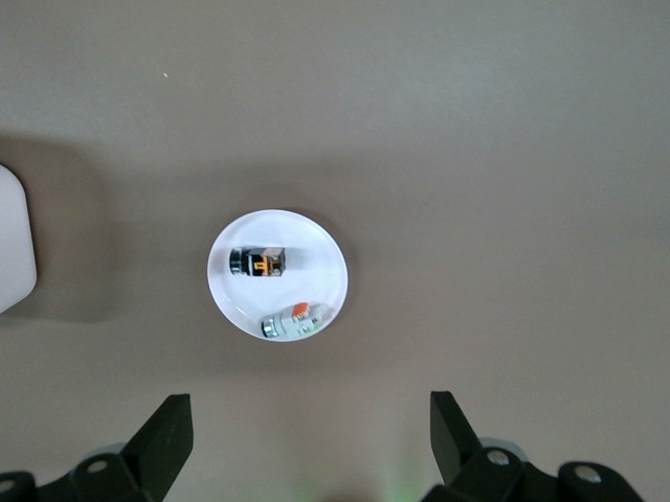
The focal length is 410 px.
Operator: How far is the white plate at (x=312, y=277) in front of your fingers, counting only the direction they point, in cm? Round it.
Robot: About 38 cm along the axis.
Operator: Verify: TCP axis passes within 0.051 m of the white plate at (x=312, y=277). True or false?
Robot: True.
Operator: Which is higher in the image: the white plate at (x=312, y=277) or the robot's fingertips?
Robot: The white plate at (x=312, y=277) is higher in the image.
